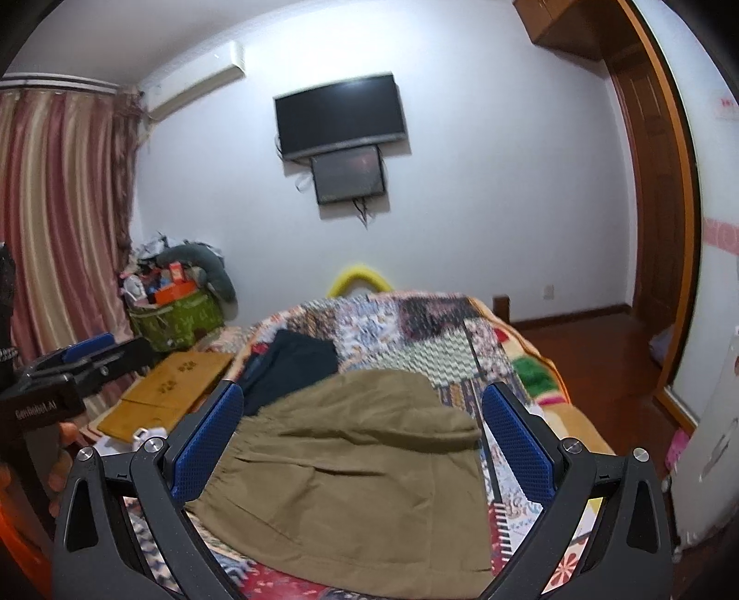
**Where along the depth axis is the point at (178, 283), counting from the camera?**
1501 millimetres

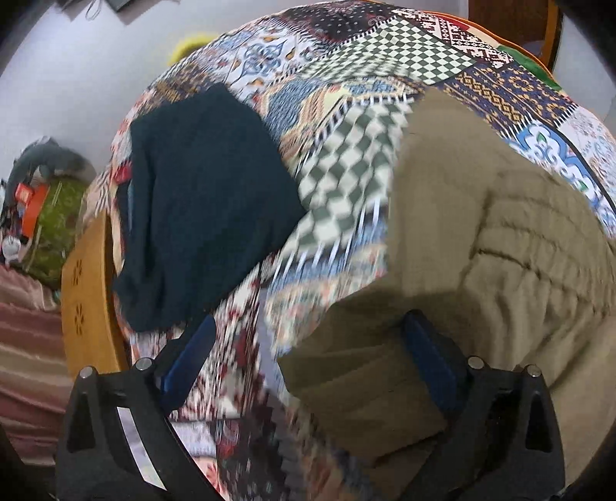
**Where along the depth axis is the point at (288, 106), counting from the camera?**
251 millimetres

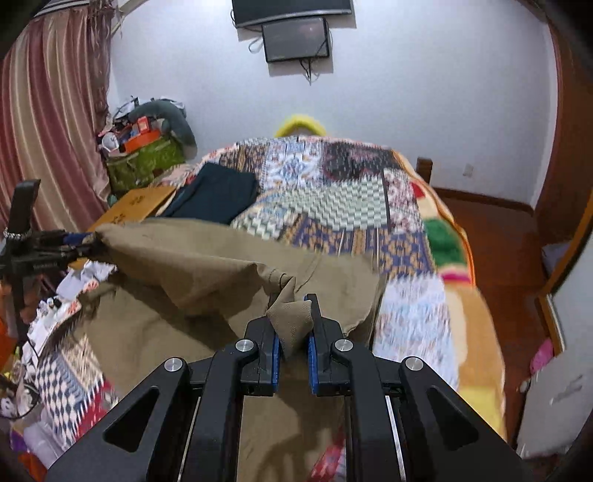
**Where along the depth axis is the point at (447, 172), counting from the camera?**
1351 millimetres

